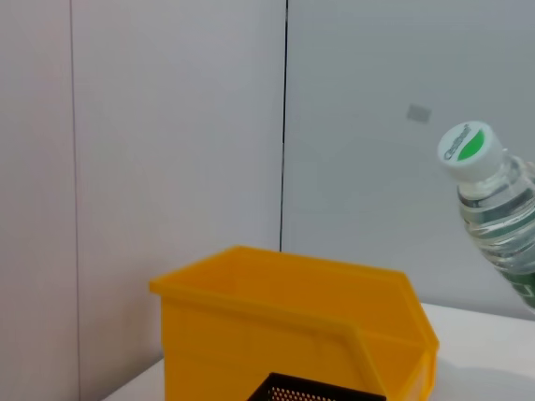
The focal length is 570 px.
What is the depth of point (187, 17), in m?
0.616
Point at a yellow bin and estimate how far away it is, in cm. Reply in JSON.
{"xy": [250, 312], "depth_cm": 43.8}
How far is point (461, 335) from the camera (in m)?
0.688
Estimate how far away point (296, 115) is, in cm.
84.4
